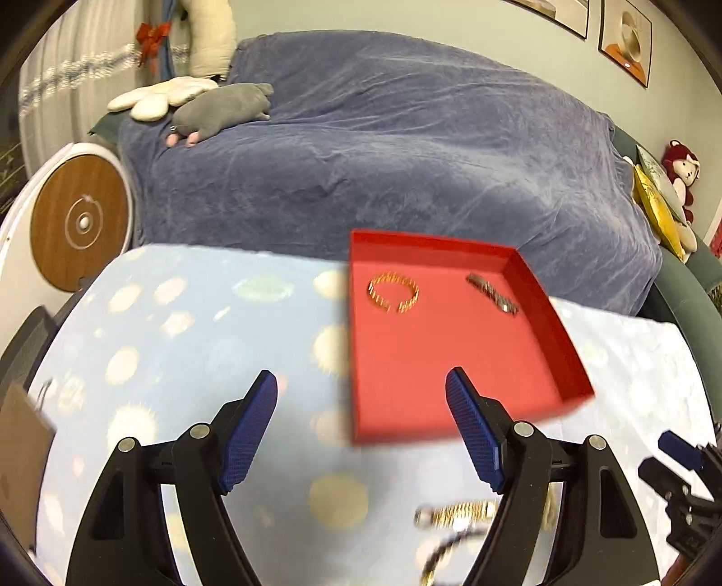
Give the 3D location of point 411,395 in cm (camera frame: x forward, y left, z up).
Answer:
(24.6, -4.5, -8.5)

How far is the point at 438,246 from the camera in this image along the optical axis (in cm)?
35.3

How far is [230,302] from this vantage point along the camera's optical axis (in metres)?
0.298

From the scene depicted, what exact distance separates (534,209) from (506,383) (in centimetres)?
67.8

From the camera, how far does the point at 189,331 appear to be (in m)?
0.262

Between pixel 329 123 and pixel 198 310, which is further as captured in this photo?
pixel 329 123

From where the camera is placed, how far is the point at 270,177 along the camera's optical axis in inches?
28.25

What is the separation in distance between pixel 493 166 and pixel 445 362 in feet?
2.623

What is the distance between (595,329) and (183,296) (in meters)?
0.590

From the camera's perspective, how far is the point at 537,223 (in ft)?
2.319

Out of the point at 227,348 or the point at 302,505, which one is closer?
the point at 302,505

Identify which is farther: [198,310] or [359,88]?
[359,88]

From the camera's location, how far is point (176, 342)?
0.818 feet

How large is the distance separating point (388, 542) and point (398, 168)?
0.779 metres

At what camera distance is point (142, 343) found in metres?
0.240

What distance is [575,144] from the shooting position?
87.6 cm

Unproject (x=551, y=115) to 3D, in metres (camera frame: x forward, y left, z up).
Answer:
(0.870, -0.896, 0.893)

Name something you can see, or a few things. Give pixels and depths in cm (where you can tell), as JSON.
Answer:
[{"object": "red tray", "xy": [569, 347], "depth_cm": 24.5}, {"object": "silver watch", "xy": [492, 293], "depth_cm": 34.5}, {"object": "blue-grey blanket", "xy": [406, 149], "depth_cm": 75.9}, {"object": "round wooden-faced disc", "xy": [79, 221]}, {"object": "gold bangle", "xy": [394, 292]}]
